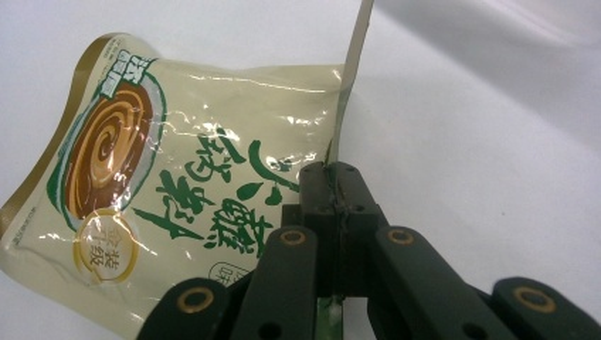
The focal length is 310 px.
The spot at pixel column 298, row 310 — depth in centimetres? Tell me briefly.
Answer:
Close to 5.1 cm.
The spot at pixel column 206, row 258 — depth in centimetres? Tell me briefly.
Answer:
Close to 11.6 cm.
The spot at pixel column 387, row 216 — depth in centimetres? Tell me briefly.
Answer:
Close to 11.7 cm.
